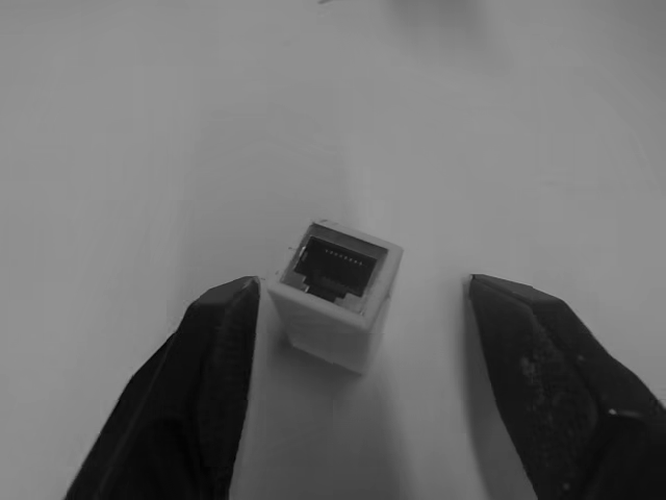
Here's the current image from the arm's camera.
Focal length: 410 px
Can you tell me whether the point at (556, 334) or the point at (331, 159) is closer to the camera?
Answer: the point at (556, 334)
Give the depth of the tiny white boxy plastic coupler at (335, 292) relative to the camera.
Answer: 7.9 centimetres
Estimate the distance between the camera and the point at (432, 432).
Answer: 8.8 centimetres
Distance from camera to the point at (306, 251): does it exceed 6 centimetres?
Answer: yes
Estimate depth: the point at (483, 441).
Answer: 8.6 centimetres
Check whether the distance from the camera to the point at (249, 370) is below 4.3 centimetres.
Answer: no
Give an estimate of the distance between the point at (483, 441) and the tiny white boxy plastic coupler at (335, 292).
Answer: 4.5 centimetres
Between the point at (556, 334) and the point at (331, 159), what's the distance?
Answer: 7.9 centimetres
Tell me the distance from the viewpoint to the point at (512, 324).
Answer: 7.8 centimetres
